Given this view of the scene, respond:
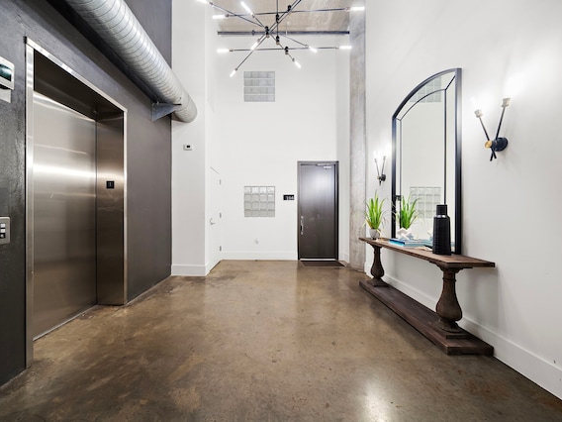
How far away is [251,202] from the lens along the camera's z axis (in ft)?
18.2

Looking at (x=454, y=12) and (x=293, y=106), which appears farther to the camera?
(x=293, y=106)

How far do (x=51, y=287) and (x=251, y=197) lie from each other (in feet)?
12.9

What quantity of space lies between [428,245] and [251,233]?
12.3ft

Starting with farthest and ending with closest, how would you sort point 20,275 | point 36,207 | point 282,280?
point 282,280 → point 36,207 → point 20,275

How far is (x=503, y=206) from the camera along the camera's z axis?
6.13ft

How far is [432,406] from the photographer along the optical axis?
1.39 meters

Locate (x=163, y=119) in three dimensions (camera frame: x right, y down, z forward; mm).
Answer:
(-1930, -1496, 3660)

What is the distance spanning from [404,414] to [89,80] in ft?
11.5

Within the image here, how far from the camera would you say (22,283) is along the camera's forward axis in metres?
1.45

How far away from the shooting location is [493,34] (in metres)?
1.95

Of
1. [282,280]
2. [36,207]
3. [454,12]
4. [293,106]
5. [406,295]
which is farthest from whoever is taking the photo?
[293,106]

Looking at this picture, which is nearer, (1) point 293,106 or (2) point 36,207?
(2) point 36,207

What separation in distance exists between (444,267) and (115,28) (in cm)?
341

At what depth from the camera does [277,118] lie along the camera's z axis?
5558mm

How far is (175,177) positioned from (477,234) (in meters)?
4.06

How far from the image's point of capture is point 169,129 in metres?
3.86

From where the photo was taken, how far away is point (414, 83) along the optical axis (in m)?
2.95

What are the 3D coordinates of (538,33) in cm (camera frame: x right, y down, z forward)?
(172, -119, 165)

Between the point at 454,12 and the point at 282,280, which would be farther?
the point at 282,280

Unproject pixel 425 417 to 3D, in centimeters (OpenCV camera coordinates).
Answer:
(79, 113, 131)

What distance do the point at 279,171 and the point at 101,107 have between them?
3.68m

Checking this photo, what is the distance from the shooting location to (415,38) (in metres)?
2.87
